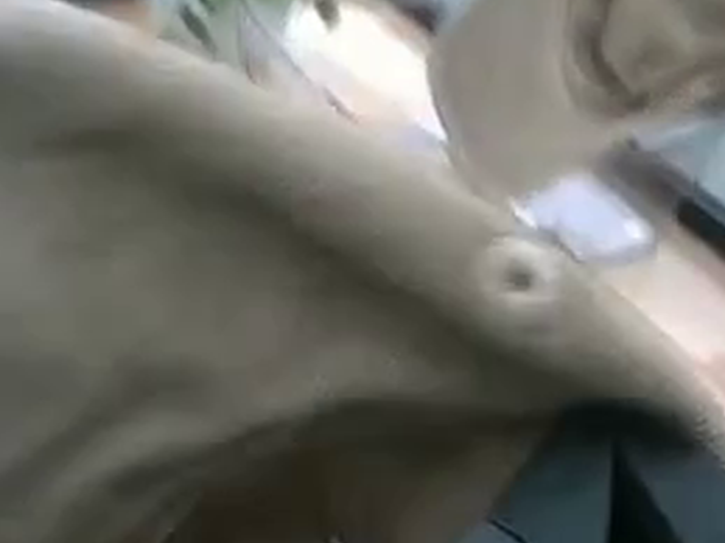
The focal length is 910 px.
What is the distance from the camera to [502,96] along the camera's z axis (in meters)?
0.523

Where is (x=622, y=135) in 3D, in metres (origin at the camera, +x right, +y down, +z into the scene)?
(0.139, -0.073, 0.471)

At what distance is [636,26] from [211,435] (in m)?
0.441

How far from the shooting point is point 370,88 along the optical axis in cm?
60.5

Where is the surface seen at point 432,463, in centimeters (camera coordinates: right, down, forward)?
(0.9, 2.3, 11.0)

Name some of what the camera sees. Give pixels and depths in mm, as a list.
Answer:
- hat (40,275): 112 mm

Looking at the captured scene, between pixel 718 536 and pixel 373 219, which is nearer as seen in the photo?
pixel 718 536

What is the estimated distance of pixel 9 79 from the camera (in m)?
0.110

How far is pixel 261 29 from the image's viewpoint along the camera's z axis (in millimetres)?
541

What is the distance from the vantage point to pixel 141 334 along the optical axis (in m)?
0.112

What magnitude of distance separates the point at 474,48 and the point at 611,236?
0.453 ft

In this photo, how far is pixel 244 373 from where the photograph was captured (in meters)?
0.109

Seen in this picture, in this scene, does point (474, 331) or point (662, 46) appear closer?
point (474, 331)

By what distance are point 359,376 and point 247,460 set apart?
19mm

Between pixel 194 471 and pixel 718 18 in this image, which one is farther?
pixel 718 18

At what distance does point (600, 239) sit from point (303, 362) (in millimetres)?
439

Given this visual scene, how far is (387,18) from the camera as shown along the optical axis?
2.267 feet

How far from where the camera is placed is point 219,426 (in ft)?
0.361
